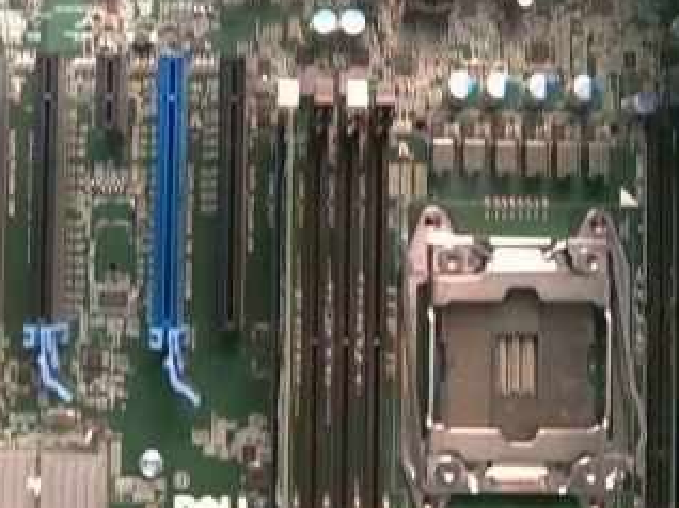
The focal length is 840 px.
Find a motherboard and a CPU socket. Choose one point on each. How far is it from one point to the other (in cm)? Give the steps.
Motherboard: pixel (327, 229), depth ≈ 28.2 cm
CPU socket: pixel (511, 398), depth ≈ 27.8 cm
Gap across the image ≈ 8.3 cm
Depth gap = 28.2 − 27.8 = 0.4 cm
Distance = √(gap across the image² + depth gap²) = √(8.3² + 0.4²) = 8.3 cm
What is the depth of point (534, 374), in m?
0.281
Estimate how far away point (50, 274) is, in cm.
27.6
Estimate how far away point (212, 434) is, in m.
0.282
